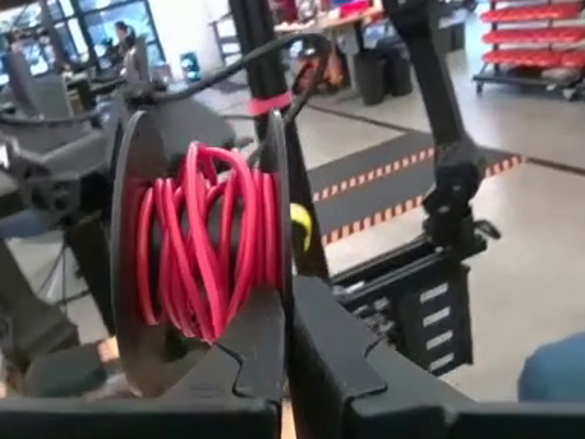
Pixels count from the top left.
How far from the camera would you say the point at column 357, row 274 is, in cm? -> 76.7 cm.
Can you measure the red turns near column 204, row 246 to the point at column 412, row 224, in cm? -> 236.6 cm.
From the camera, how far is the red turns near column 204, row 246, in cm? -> 11.5 cm.
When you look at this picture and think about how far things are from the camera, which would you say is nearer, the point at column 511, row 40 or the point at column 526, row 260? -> The point at column 526, row 260.
